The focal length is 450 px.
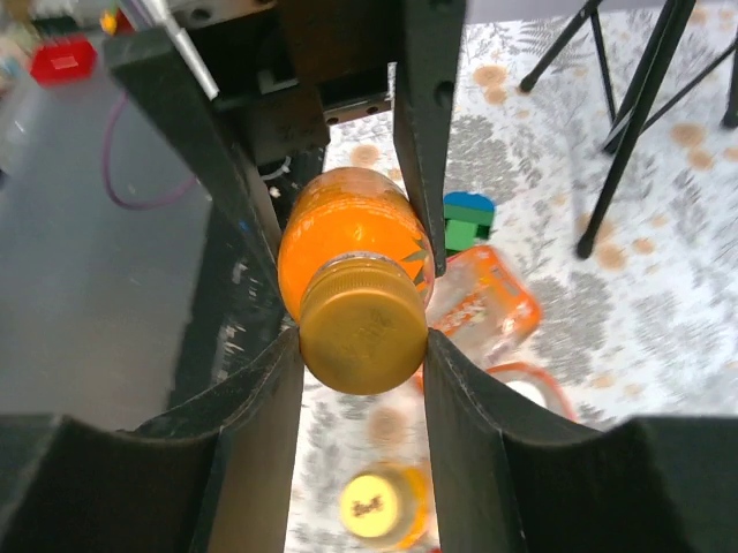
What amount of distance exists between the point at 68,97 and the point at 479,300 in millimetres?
797

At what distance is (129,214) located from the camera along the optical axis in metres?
0.64

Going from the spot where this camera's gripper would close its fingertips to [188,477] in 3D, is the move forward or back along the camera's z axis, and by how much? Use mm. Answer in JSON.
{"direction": "back", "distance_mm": 95}

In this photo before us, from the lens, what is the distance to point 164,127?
0.487ft

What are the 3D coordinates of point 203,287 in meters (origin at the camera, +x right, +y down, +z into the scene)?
(-0.208, 0.007, 0.567)

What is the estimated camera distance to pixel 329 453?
1.497 feet

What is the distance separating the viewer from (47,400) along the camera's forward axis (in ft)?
1.75

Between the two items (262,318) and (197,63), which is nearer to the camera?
(197,63)

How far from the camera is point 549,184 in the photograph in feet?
1.81

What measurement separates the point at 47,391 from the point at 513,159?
64.1cm

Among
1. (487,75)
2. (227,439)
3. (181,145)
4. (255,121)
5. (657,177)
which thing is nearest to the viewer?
(227,439)

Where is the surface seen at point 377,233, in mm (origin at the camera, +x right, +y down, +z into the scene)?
(3, -17, 157)

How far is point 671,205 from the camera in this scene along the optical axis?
51.5cm

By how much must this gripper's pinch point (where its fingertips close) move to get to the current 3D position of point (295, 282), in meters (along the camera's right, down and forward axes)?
(-0.025, -0.019, 0.014)

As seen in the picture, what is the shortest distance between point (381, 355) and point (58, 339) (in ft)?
1.94

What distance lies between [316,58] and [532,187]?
453 millimetres

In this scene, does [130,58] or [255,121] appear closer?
[130,58]

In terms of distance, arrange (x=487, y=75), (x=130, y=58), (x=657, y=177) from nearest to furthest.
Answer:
(x=130, y=58) < (x=657, y=177) < (x=487, y=75)

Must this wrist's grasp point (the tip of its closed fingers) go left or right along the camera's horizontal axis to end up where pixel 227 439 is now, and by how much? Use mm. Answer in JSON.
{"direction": "left", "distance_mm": 20}

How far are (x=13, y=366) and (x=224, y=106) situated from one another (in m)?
0.58

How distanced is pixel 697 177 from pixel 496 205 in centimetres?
23.3

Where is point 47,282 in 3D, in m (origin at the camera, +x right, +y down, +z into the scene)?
(-0.440, 0.002, 0.613)

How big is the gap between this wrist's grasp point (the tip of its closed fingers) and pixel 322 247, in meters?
0.04

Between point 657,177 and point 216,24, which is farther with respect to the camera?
point 657,177

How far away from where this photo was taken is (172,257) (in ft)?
1.95

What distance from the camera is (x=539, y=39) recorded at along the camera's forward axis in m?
0.66

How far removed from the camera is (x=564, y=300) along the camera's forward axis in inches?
19.17
